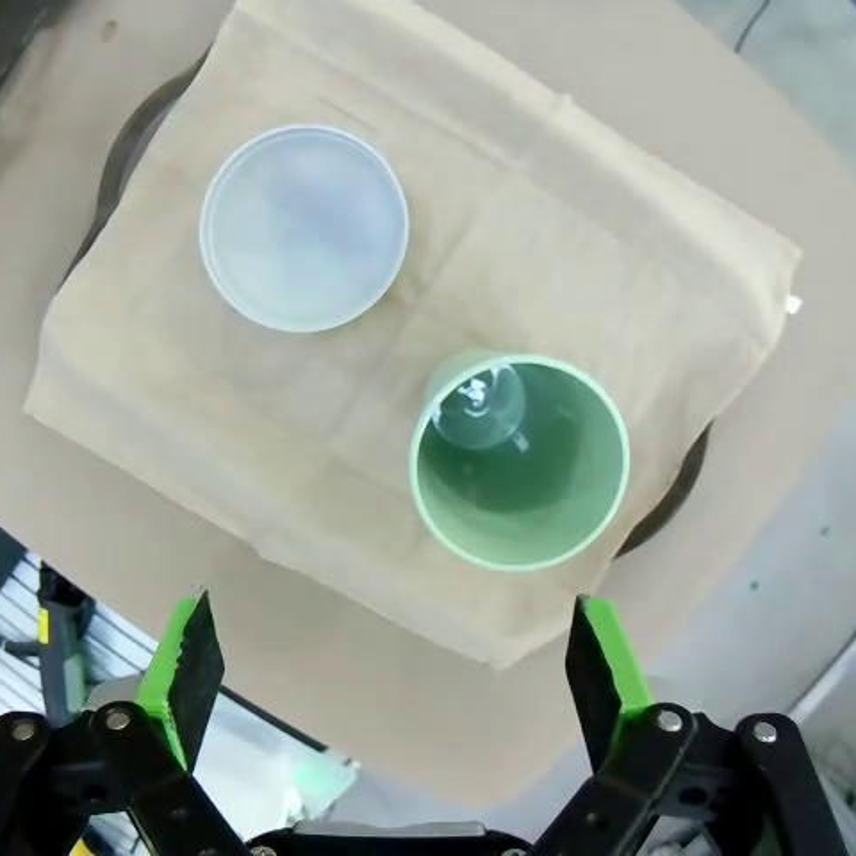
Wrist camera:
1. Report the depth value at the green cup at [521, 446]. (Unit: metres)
Estimated at 0.369 m.
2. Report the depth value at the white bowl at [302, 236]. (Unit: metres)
Estimated at 0.352 m.
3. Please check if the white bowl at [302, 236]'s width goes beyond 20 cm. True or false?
false
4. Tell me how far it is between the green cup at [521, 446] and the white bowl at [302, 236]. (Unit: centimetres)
That's roughly 17.4 cm.
